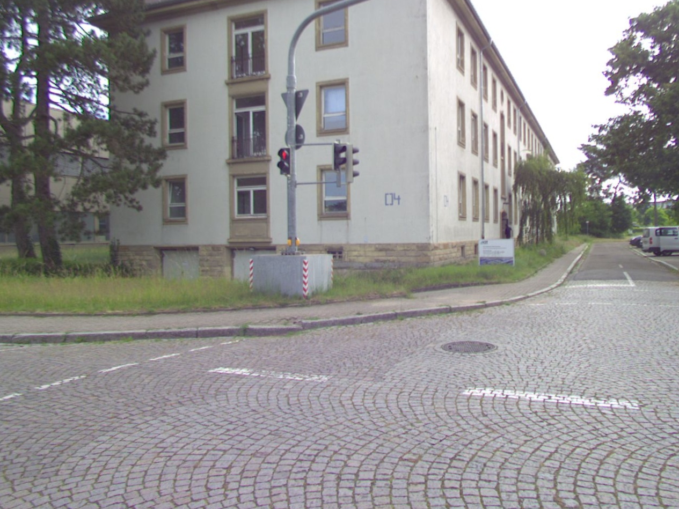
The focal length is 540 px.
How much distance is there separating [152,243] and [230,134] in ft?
21.7

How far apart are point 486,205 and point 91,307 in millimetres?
24110

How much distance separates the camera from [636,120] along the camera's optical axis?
83.6 ft

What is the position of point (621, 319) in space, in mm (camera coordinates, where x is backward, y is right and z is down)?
(-8631, 4740, 1072)

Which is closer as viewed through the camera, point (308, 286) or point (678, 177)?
point (308, 286)

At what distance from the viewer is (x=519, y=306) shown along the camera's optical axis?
11313mm

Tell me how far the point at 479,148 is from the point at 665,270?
11912 millimetres

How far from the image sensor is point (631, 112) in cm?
2808

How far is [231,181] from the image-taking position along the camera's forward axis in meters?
24.6

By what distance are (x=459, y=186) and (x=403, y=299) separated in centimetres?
1457

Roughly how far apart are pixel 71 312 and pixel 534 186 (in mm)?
31961

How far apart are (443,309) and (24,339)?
7410 mm

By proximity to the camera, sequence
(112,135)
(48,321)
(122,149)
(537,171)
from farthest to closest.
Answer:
(537,171) > (122,149) > (112,135) > (48,321)

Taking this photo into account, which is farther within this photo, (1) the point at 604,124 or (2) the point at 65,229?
(1) the point at 604,124

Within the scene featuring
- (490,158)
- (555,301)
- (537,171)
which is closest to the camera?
(555,301)

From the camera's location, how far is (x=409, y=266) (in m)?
20.7

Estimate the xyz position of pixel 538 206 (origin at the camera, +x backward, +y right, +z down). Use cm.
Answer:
(-3820, 1469, -344)

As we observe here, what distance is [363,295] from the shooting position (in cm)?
1223

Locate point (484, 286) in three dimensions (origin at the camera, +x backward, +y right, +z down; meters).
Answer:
(-16.06, 4.44, 0.95)

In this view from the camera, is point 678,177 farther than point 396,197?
Yes

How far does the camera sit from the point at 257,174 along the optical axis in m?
23.8

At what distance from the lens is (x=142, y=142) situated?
76.6 feet

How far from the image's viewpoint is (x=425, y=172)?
20.4m
